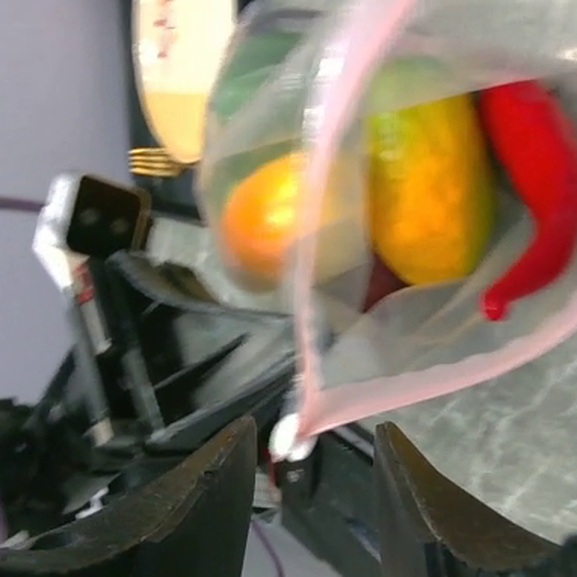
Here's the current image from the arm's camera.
- Which way should the end effector shift to line up with the larger mango @ (431, 172), left or right?
- right
- How much lateral travel brings the tool tip in line with the red chili @ (530, 135)? Use cm.
- right: 8.5 centimetres
- What's the along-axis gap between the gripper tips and the red chili @ (530, 135)? Use cm.
- 14.4 centimetres
